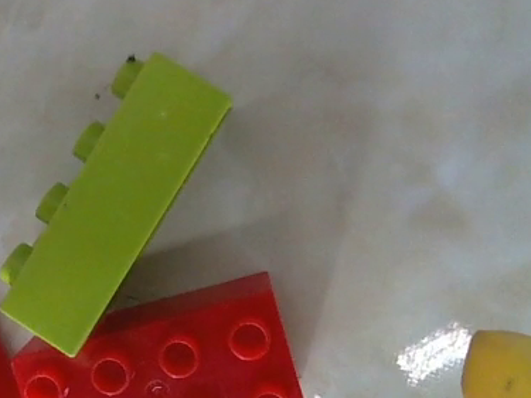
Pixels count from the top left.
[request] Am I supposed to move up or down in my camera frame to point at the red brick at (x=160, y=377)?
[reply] down
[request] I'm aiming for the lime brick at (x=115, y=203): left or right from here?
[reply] left
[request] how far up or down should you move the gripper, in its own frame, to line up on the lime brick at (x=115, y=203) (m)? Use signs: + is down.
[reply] -0.012
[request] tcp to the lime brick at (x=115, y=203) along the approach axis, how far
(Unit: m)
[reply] 0.030
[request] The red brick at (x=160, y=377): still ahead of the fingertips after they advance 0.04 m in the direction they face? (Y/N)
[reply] N.
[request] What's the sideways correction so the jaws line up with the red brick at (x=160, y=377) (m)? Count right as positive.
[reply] -0.007
